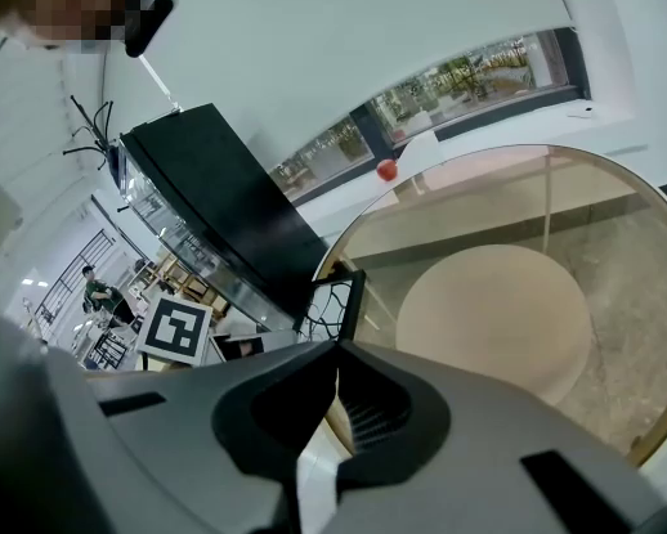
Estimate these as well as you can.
Question: Depth to pixel column 438, row 134, please.
A: 8.8in B: 14.6in C: 39.8in D: 24.1in
Answer: D: 24.1in

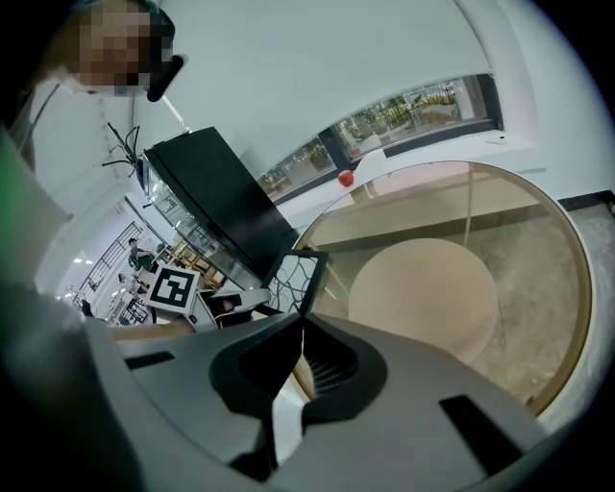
Question: Depth to pixel column 309, row 213, please.
A: 111.3in B: 72.1in C: 46.7in D: 30.3in
Answer: D: 30.3in

